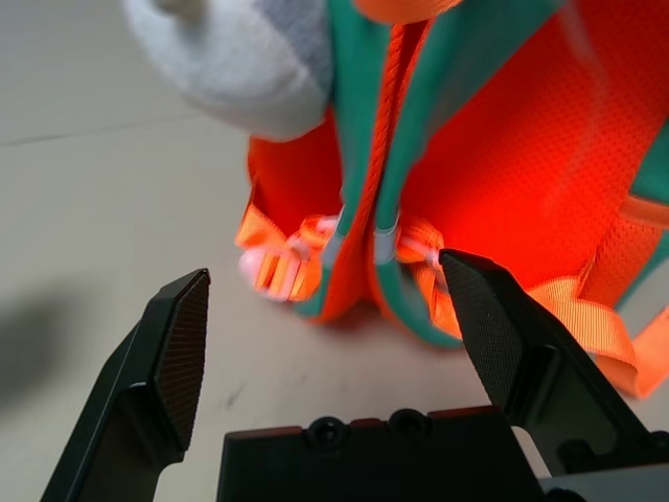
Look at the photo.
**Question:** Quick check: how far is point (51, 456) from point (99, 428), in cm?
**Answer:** 20.8 centimetres

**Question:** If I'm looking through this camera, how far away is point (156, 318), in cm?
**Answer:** 9.2 centimetres

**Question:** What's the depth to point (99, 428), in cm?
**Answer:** 6.8 centimetres

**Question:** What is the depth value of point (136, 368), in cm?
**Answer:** 7.9 centimetres

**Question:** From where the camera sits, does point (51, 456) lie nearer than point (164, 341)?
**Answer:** Nope

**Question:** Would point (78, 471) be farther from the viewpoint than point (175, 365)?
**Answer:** Nope

